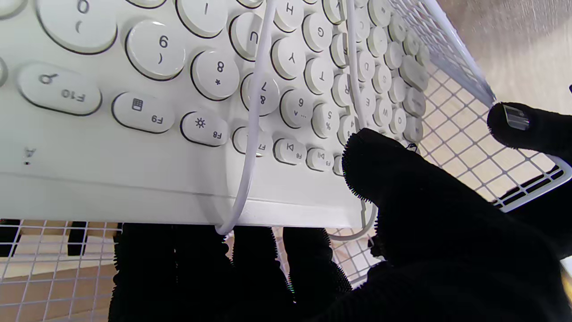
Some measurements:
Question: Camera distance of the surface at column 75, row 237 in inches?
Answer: 13.2

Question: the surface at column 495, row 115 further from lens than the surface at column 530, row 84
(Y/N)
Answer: N

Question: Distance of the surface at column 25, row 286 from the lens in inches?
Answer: 11.7

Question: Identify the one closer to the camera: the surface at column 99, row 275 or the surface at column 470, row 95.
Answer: surface at column 470, row 95

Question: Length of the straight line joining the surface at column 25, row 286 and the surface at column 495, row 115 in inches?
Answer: 19.7

